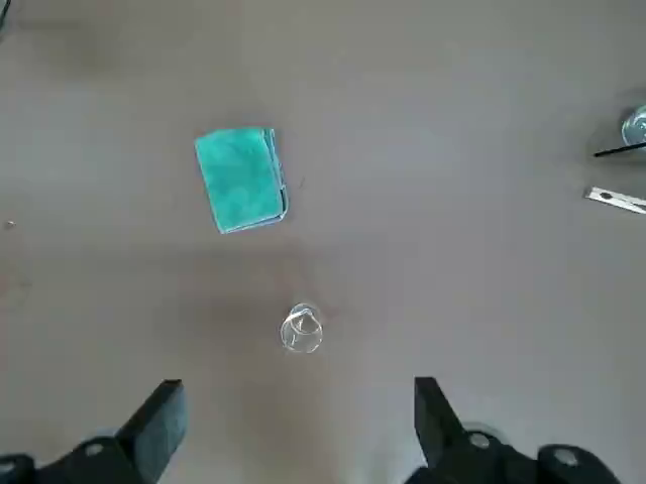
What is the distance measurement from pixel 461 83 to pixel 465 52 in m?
0.042

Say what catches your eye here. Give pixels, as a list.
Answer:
- small beaker (300,329)

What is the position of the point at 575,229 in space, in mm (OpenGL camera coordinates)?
(384, 22, -592)

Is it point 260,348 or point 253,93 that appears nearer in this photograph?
point 253,93

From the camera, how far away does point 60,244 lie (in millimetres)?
627

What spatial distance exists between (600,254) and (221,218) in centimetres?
58.3

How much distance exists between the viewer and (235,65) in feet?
1.898

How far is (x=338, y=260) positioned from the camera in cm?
61.2

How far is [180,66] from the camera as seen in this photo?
58.2cm

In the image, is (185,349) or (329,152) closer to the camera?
(329,152)

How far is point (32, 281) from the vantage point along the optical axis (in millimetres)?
637

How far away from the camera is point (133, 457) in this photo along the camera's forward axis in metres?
0.108

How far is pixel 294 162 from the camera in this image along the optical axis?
0.594 metres

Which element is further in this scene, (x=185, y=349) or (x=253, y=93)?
(x=185, y=349)

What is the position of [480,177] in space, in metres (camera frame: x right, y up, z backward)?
(0.236, 0.099, -0.587)

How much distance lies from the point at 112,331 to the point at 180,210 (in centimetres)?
23.6

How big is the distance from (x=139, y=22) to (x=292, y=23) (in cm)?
22.8

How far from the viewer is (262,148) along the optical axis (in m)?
0.573
